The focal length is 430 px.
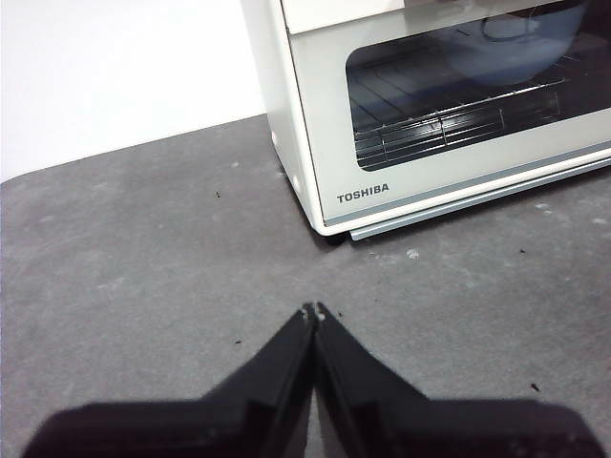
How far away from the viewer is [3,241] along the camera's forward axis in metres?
0.492

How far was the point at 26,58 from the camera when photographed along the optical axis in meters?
0.604

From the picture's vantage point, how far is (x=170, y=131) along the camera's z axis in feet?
2.321

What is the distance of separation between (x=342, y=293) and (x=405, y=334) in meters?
0.061

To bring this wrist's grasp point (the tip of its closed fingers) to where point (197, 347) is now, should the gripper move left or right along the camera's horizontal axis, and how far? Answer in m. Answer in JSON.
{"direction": "left", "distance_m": 0.081}

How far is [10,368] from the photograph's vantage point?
0.315 meters

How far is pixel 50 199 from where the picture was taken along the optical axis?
575 millimetres

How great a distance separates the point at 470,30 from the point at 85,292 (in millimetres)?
368

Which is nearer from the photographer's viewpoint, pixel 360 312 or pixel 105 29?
pixel 360 312

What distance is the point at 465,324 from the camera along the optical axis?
0.905ft

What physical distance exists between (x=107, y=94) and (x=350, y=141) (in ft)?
1.647

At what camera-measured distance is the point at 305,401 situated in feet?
0.348

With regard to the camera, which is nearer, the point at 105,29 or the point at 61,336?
the point at 61,336

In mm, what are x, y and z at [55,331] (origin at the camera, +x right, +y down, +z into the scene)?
(-201, 80, 342)

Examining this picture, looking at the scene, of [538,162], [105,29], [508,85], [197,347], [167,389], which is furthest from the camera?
[105,29]

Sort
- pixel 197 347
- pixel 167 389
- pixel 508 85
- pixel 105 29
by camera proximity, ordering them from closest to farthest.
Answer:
pixel 167 389, pixel 197 347, pixel 508 85, pixel 105 29

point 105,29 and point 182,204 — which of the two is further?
point 105,29

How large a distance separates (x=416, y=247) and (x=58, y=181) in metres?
0.534

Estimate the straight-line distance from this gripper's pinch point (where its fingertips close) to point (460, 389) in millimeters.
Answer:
152

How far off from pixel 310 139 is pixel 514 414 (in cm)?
26.2

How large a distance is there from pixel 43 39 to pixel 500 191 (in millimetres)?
622

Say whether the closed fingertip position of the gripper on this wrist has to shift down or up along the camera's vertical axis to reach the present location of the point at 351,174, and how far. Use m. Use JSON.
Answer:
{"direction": "up", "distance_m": 0.071}

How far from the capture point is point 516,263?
0.315m

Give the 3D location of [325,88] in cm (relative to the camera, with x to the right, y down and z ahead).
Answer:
(0.8, -9.3, 28.4)

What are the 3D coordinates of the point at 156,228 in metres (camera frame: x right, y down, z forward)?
(-0.165, -0.001, 0.457)

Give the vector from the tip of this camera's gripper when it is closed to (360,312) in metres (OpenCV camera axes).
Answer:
(0.032, 0.028, 0.178)

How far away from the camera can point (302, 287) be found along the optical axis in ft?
1.098
